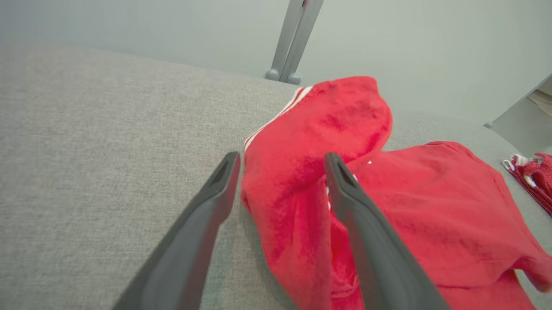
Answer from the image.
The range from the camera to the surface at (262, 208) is 117 millimetres.
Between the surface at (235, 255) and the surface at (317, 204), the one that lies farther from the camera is the surface at (235, 255).
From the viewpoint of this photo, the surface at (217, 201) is 77 millimetres away.
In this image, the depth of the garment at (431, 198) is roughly 154 millimetres.
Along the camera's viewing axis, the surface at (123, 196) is 141 millimetres out.
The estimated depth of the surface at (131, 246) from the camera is 125 millimetres.
